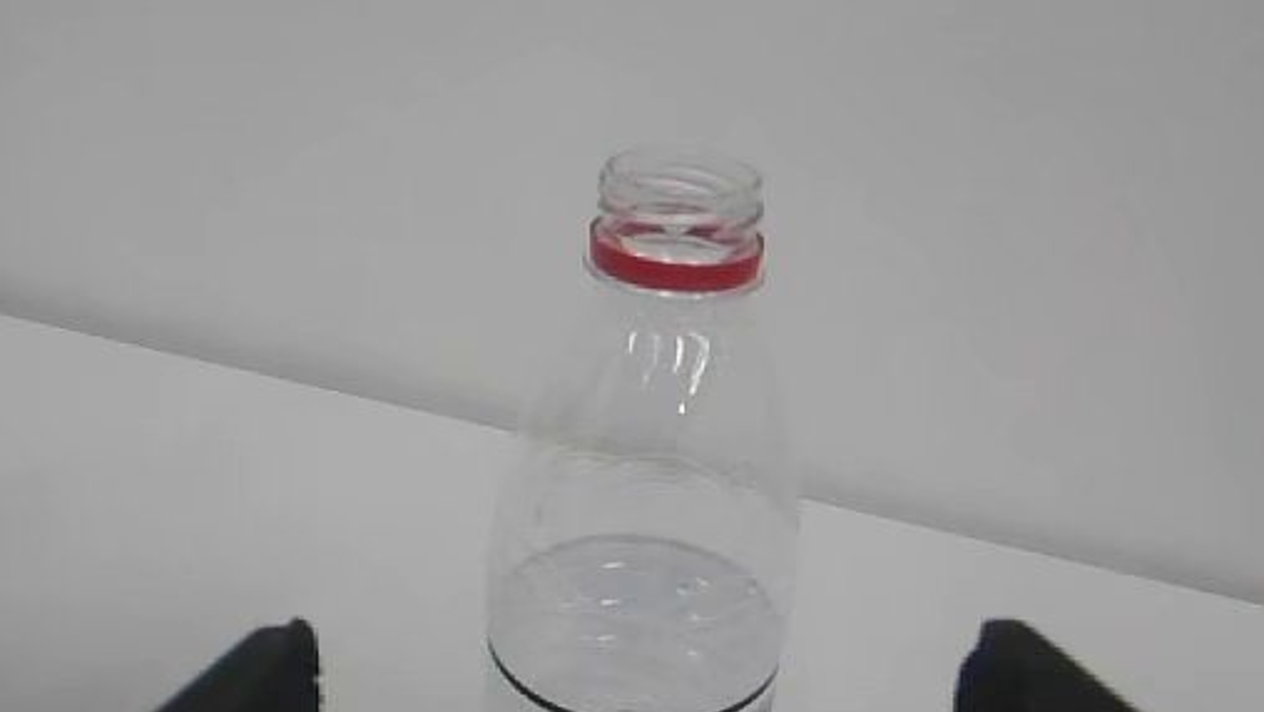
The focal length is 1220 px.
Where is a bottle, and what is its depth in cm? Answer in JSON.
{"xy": [640, 683], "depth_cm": 22.9}
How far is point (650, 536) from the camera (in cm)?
22.6
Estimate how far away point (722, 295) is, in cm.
21.0
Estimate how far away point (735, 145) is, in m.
0.490
